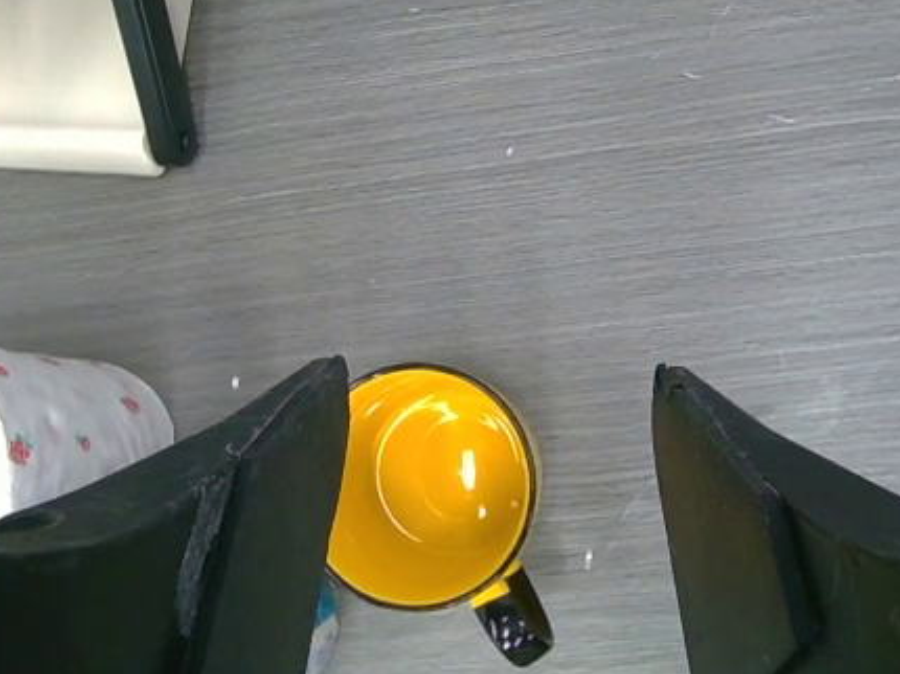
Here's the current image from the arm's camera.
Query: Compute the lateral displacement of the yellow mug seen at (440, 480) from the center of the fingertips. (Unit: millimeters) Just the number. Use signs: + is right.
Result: -29
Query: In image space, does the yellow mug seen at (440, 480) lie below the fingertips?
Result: yes
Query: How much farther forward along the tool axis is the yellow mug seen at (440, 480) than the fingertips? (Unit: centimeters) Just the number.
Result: 8.8
